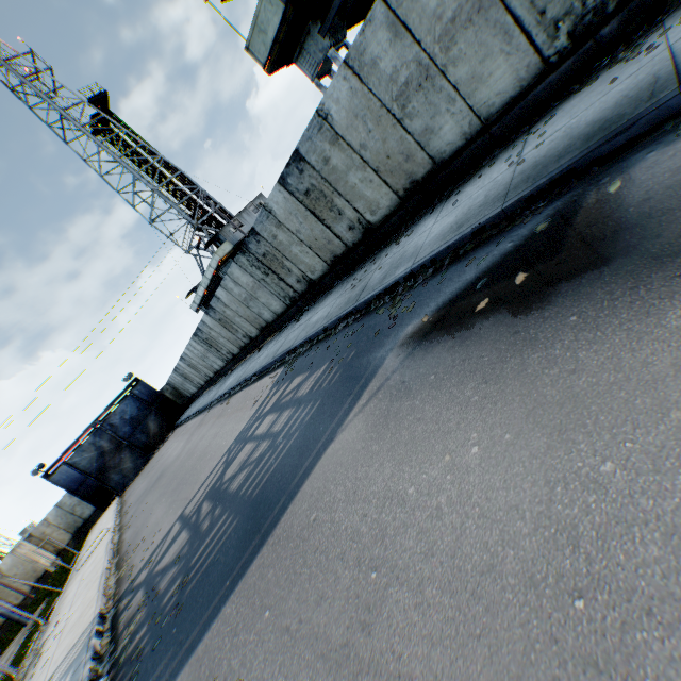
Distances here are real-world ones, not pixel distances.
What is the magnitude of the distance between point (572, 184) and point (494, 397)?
3.02 metres

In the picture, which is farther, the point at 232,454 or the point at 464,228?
the point at 232,454

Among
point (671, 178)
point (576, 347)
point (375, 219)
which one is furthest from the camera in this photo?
point (375, 219)

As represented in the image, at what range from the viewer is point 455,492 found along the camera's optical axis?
2.45 metres

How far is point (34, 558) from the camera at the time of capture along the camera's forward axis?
2577 cm

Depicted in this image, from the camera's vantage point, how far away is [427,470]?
282 cm

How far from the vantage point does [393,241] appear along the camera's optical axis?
916cm

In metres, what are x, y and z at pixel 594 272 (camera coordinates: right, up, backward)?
(2.09, 0.56, -2.81)

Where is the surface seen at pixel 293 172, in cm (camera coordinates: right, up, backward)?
(-131, 463, -940)

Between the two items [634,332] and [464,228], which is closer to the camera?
[634,332]

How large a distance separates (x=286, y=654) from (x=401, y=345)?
11.4 feet

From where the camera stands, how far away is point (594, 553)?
5.26ft

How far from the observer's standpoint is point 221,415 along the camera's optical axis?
14367mm

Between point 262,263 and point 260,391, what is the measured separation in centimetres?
503

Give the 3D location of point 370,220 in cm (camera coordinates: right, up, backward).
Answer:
(84, 332, -945)

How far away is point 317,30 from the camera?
1093cm

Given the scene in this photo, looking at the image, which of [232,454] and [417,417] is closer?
[417,417]

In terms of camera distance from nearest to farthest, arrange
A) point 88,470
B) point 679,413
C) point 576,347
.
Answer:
point 679,413, point 576,347, point 88,470

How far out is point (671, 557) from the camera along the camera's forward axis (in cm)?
140

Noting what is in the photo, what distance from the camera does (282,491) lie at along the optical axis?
15.6 ft

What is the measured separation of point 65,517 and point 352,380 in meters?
37.3

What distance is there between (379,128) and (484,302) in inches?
224

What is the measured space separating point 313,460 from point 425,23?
294 inches
